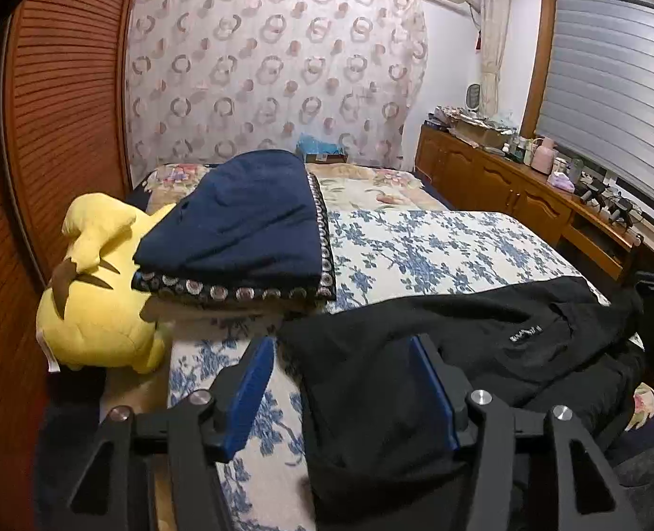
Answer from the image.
The direct distance between the surface at (377, 134) and the folded navy blanket @ (245, 220) works out to 212.8 centimeters.
In this photo, of the blue-flowered sheet @ (441, 248) and the cluttered wooden sideboard @ (535, 186), the one closer to the camera is the blue-flowered sheet.
From where the picture was taken, the yellow plush toy @ (98, 291) is about 36.5 centimeters away.
From the lens, the surface at (429, 159) is about 219.4 centimeters away.
For the surface at (334, 202) versus the surface at (388, 300), closer to the camera is the surface at (388, 300).
The surface at (356, 191) and the folded navy blanket @ (245, 220) differ in depth, and the closer of them is the folded navy blanket @ (245, 220).
In camera coordinates, the surface at (421, 81) has a depth of 192.6 centimeters.
From where the picture was taken, the surface at (196, 326) is about 26.4 centimeters away.
